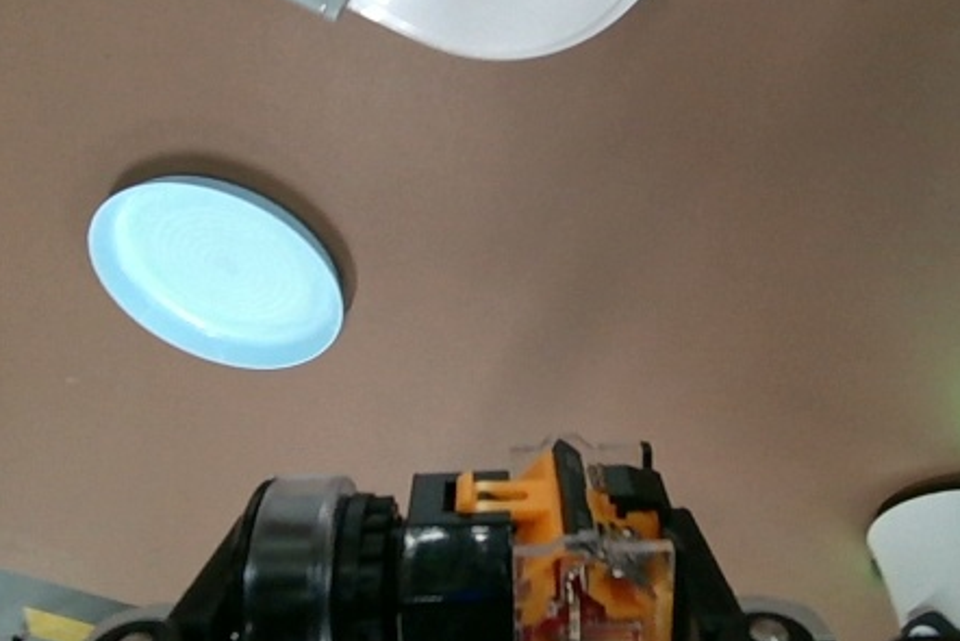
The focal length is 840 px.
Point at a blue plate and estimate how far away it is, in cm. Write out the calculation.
Position in the image: (205, 261)
Opposite edges: (99, 211), (340, 332)
Size in pixels = sqrt((340 - 99)^2 + (332 - 211)^2) = 270 px
Actual size ≈ 18.4 cm
Distance = focal length * actual size / size in pixels = 840 * 18.4 / 270 = 57.2 cm
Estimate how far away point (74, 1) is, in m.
0.477
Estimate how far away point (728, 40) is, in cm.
43.8
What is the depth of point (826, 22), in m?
0.425
